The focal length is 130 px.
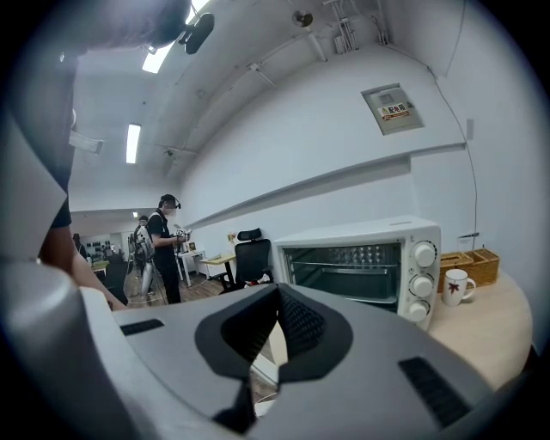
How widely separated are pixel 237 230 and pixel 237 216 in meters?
0.253

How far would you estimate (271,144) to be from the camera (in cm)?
153.9

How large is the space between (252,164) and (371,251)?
1.744m

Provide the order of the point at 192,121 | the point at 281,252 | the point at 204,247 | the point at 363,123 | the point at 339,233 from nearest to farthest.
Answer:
the point at 339,233
the point at 281,252
the point at 363,123
the point at 192,121
the point at 204,247

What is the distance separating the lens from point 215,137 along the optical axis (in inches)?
89.79

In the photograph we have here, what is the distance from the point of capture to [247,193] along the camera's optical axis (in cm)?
184.0

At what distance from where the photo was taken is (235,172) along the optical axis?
196.1 cm

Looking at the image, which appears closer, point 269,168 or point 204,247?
point 269,168

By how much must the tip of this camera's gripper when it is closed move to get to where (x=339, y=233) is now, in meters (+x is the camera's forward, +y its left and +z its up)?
(0.211, -0.172, 0.016)

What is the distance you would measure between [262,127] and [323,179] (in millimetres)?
1137

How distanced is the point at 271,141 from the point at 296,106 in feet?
1.767

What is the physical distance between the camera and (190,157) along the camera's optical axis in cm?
283.3

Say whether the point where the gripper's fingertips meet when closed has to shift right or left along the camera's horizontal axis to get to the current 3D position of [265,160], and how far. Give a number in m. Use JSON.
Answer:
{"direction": "left", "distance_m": 0.145}

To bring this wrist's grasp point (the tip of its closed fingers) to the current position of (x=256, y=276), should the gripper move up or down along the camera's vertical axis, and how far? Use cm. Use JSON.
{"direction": "down", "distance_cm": 69.3}

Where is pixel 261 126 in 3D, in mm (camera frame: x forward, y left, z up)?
(1605, 213, 1310)

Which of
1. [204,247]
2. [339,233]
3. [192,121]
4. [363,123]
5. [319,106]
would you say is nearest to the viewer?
[339,233]

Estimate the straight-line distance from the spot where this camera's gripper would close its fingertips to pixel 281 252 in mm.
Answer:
309

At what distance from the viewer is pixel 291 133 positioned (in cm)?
136.9

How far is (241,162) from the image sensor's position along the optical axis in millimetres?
1871

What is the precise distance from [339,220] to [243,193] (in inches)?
53.11

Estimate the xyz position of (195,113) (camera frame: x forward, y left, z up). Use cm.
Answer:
(172.7, 147.1, 192.5)

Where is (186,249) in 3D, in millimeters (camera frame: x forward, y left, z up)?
(3088, 2456, -839)

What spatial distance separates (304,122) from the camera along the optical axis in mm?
1265

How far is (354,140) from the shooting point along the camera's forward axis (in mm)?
1012

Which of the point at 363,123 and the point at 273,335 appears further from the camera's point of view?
the point at 363,123

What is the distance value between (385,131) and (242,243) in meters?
2.173
